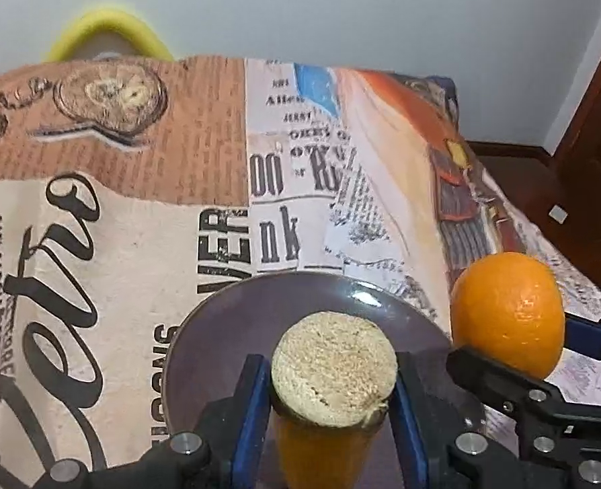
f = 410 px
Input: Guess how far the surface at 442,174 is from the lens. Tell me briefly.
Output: Around 41.2 centimeters.
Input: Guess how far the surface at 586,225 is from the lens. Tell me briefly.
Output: Around 163.5 centimeters.
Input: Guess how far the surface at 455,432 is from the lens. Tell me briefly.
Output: Around 8.0 centimeters.
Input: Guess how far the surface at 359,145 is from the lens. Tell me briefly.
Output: Around 42.3 centimeters.
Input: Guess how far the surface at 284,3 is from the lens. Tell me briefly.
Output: Around 107.2 centimeters.
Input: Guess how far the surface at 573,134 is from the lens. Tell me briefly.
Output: Around 173.4 centimeters.
